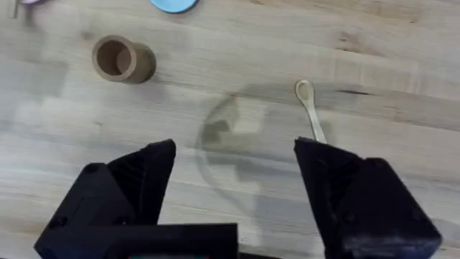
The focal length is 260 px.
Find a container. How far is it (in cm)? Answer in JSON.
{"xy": [123, 59], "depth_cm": 39.3}
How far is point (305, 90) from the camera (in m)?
0.393
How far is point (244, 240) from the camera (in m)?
0.417
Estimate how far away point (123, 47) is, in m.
0.382
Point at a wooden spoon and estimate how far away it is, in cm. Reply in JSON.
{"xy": [310, 108], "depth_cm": 39.5}
